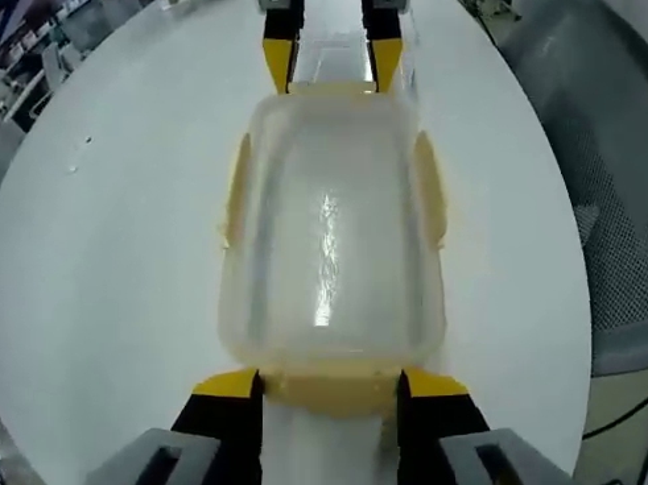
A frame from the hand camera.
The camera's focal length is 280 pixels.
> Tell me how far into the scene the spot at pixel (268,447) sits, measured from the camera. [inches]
Looks like 5.5 inches.
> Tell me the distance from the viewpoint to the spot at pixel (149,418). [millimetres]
Maybe 150 millimetres.
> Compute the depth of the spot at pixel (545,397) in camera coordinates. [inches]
4.8 inches, roughly.
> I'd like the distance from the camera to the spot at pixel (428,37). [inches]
Close to 11.3 inches.
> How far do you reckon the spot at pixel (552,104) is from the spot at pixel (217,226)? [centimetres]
Close to 44.3 centimetres.
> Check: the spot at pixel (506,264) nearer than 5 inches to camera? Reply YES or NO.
NO
